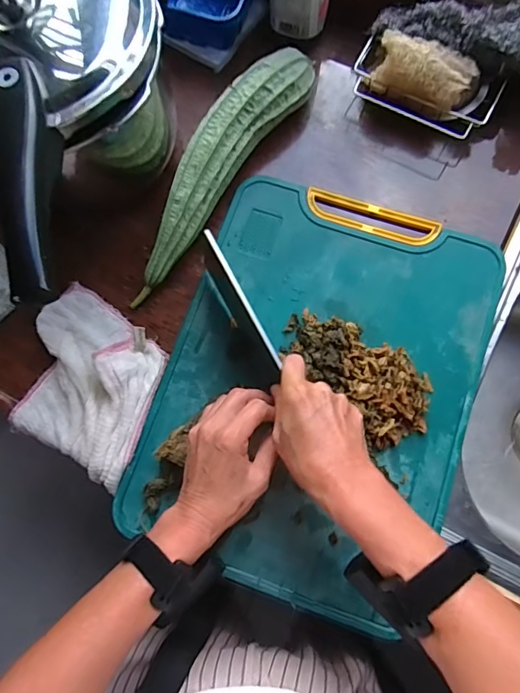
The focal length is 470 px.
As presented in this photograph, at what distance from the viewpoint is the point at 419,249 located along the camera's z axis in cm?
49.1

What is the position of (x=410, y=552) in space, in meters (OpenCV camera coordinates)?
(0.095, 0.131, 0.300)

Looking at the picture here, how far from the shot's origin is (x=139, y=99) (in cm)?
38.3

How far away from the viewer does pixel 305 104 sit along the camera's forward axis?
52.4cm

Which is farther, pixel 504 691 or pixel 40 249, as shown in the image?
pixel 40 249

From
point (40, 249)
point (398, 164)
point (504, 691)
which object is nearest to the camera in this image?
point (504, 691)

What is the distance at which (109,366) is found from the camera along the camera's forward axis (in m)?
0.45

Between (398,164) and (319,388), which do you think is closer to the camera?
(319,388)

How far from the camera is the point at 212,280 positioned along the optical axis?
19.53 inches

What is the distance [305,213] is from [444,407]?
247mm

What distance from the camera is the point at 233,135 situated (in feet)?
1.58

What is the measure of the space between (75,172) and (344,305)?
1.021ft

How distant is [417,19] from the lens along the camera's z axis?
480 mm

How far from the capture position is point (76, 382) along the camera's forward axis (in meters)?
0.47

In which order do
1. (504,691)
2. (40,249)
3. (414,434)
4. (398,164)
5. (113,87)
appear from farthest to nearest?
(398,164)
(414,434)
(113,87)
(40,249)
(504,691)

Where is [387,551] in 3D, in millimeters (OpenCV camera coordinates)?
(82, 131, 305)

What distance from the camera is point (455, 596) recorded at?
0.28m

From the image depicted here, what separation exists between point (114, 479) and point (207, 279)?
0.725 feet

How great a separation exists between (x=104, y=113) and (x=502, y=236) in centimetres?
41.2

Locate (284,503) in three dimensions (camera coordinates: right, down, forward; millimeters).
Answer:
(23, 149, 445)

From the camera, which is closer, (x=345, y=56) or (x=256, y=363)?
(x=256, y=363)

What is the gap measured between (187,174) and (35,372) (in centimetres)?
25.6

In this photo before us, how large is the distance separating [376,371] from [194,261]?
222 mm
